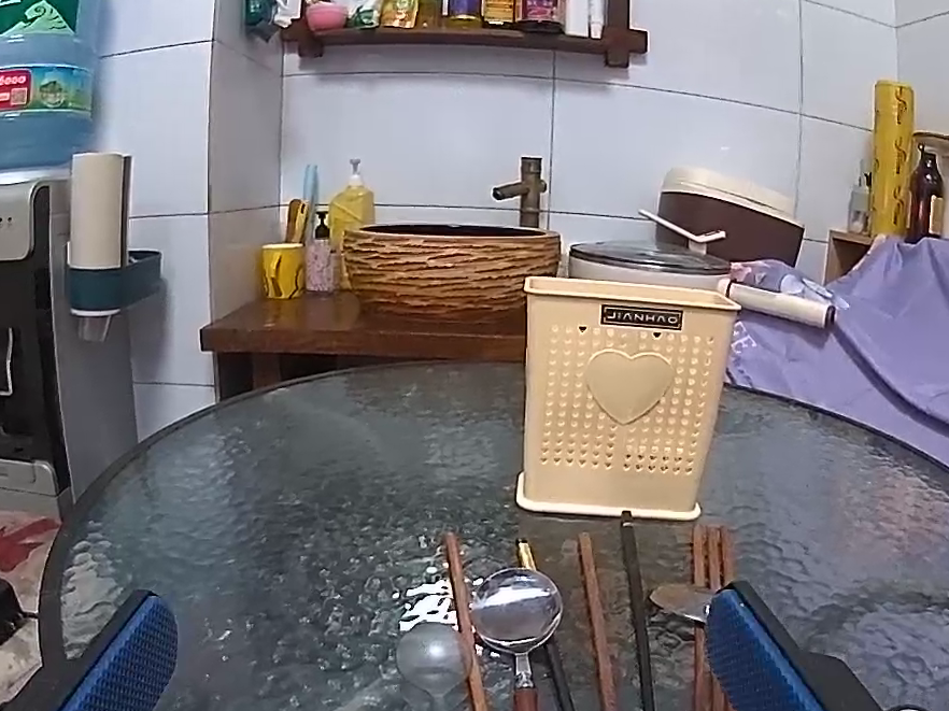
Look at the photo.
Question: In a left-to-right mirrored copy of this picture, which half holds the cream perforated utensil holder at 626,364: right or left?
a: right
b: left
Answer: b: left

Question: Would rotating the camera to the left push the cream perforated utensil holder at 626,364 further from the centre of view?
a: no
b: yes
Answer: b: yes

